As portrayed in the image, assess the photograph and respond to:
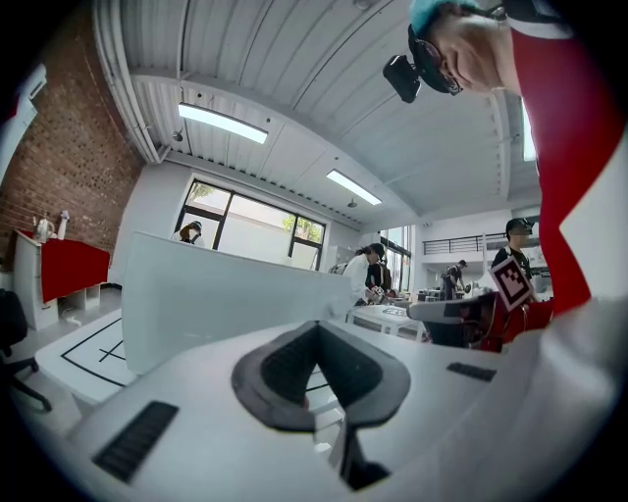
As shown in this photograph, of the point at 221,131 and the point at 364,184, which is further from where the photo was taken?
the point at 364,184

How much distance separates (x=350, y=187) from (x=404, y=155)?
95.2 cm

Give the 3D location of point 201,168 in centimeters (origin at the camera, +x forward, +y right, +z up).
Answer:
(225.6, -219.6, 160.2)

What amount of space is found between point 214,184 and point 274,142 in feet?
5.596

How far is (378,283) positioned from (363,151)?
3.665 m

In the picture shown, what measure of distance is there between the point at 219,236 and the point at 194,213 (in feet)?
2.311

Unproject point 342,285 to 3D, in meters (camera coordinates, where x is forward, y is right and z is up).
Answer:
(0.346, 0.068, -0.086)

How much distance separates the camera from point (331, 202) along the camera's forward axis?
3.575 meters

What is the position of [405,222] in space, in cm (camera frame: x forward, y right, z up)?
(336.1, 229.4, 71.0)

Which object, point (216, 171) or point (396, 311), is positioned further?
point (216, 171)

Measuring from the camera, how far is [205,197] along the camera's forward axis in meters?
2.591

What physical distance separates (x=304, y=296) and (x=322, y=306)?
0.051 metres

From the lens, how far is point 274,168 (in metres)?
2.546

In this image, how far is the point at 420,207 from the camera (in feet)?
9.557

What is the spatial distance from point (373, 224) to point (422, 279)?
192.40 inches

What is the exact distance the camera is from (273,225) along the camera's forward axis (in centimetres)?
339.3

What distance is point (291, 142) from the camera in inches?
75.46

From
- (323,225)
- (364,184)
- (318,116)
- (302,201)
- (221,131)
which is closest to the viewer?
(318,116)

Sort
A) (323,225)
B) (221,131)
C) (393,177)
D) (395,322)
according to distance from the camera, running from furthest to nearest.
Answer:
(323,225)
(393,177)
(221,131)
(395,322)

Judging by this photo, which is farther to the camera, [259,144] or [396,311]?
[259,144]

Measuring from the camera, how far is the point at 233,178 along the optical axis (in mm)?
2616

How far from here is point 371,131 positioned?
1.511 meters

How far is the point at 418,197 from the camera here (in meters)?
2.594
